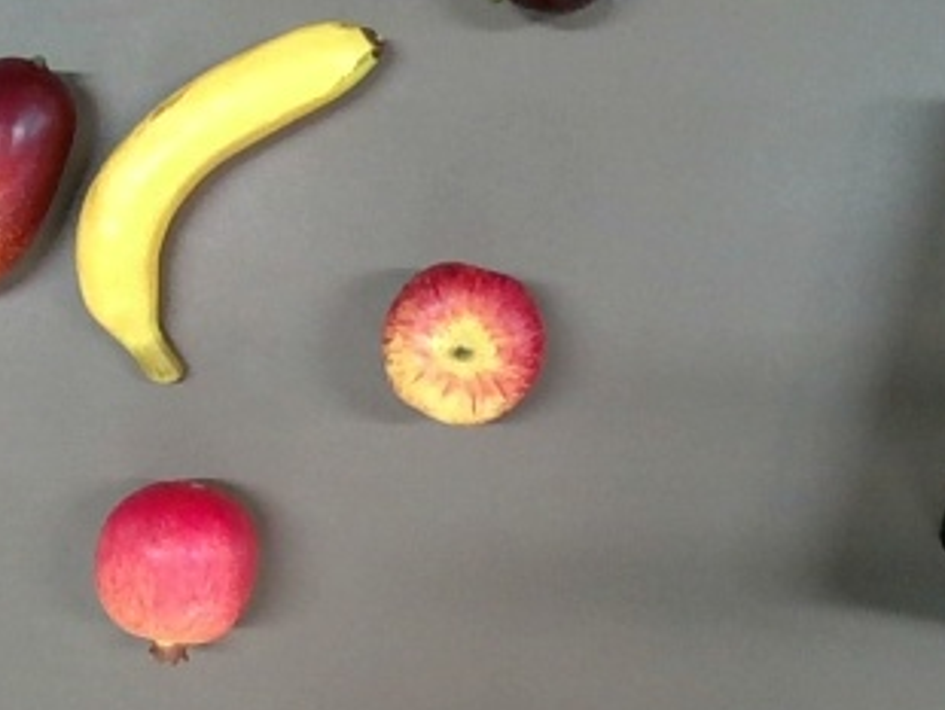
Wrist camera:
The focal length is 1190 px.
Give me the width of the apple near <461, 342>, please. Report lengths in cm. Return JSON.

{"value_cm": 7.2}

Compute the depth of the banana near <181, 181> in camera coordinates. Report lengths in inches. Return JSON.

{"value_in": 21.3}

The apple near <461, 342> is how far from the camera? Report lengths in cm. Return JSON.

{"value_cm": 52.0}

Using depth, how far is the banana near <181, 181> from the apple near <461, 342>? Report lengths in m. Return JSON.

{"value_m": 0.149}

